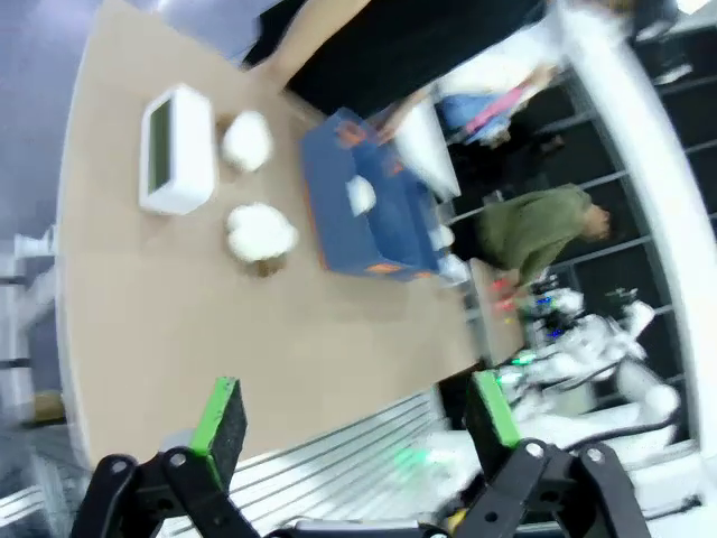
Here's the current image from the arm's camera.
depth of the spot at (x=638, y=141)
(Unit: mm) 2876
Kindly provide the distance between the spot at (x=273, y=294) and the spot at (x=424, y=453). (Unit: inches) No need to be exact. 31
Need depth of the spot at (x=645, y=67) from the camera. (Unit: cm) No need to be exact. 283
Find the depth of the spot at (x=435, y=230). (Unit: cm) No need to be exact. 92
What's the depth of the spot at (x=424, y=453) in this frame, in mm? 1062
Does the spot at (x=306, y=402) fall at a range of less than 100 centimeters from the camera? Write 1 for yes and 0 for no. 1
